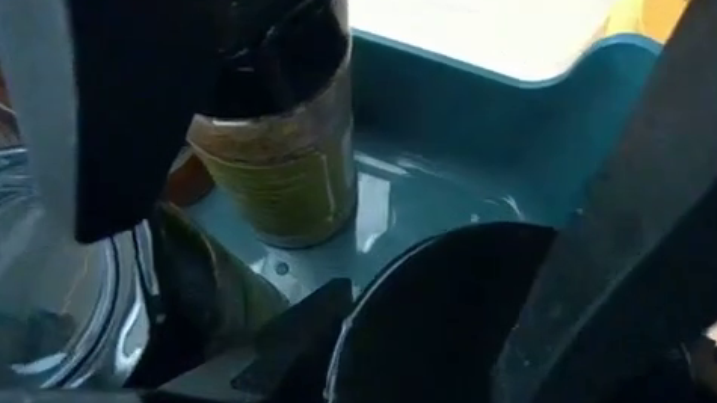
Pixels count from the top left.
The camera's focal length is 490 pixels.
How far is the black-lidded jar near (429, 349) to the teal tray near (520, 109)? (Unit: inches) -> 3.7 in
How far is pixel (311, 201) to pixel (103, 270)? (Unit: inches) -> 2.5 in
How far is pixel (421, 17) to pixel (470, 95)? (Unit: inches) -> 3.2 in
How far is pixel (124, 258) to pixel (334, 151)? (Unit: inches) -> 2.2 in
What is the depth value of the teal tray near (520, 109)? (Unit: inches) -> 5.9 in
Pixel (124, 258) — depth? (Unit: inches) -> 2.8 in
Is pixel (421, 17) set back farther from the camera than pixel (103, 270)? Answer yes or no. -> Yes
